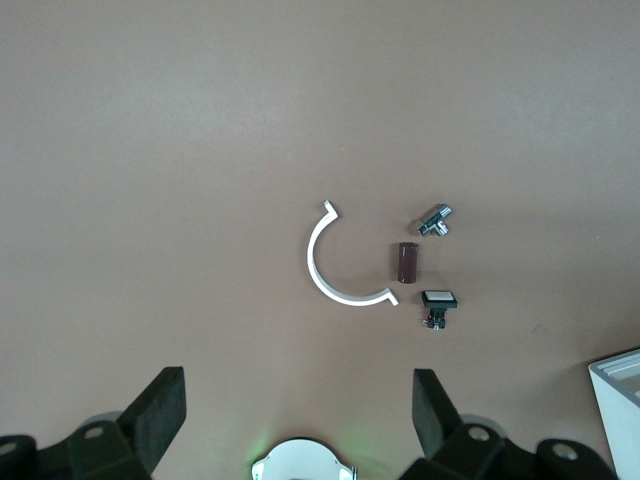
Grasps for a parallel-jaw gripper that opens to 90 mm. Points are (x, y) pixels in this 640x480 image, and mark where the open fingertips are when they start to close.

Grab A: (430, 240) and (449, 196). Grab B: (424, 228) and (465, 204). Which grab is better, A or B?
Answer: A

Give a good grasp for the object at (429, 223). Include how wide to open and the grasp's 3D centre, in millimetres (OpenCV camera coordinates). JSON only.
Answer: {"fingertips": [[424, 209], [447, 236]], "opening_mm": 58, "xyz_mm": [177, -33, 609]}

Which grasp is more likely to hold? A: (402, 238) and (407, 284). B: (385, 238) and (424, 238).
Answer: A

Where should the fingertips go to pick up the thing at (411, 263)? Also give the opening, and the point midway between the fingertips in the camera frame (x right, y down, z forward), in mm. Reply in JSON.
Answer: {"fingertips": [[392, 261], [420, 261]], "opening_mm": 45, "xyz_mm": [134, 28, 624]}

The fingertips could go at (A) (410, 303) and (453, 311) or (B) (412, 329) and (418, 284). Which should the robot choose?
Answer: A

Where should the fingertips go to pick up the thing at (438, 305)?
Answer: [[411, 304], [463, 298]]

